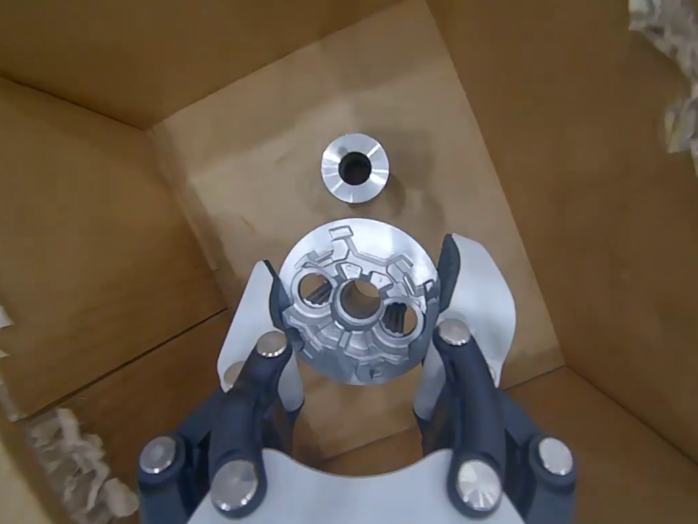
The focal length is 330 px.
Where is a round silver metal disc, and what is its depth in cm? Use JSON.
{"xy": [356, 168], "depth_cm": 19.8}
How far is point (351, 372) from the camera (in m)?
0.138
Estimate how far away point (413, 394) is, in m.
0.255
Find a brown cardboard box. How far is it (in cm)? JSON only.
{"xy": [154, 72], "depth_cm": 18.4}
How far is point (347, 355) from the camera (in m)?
0.136
